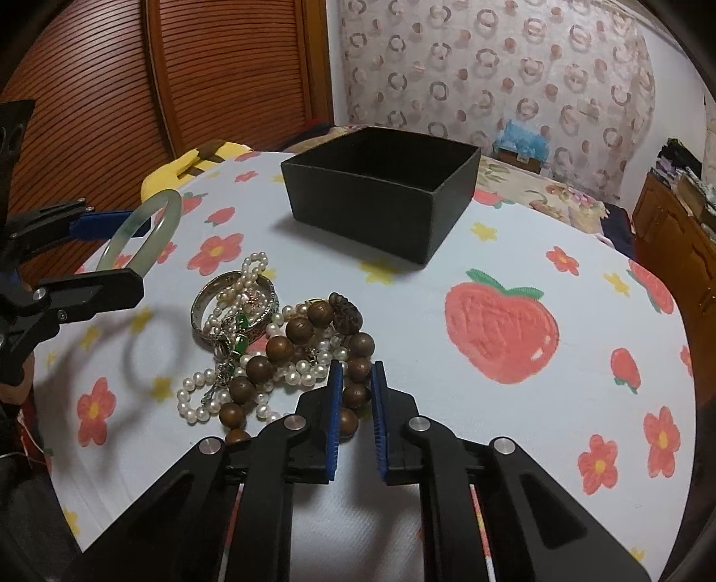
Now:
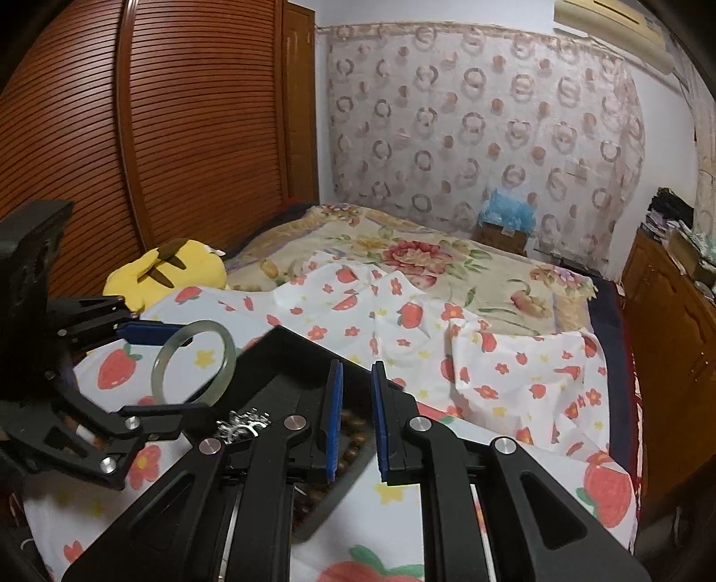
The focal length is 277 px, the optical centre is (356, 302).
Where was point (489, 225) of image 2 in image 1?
[504, 152]
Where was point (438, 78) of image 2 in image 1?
[451, 17]
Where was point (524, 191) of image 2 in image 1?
[537, 124]
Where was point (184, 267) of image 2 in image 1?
[222, 163]
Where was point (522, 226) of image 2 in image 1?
[536, 154]
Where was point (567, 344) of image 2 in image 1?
[585, 242]
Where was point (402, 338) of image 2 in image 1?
hidden
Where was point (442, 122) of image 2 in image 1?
[456, 56]
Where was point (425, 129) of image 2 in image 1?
[440, 62]
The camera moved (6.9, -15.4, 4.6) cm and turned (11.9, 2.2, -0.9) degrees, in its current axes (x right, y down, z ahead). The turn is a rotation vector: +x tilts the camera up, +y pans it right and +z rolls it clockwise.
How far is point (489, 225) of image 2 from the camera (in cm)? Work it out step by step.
Match in image 1: (504, 152)
Lens distortion: too large to triangulate
Depth by eye ≈ 152.9 cm
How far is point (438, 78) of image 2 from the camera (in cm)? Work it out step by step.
Match in image 1: (451, 17)
Lens distortion: too large to triangulate
Depth by eye ≈ 131.1 cm
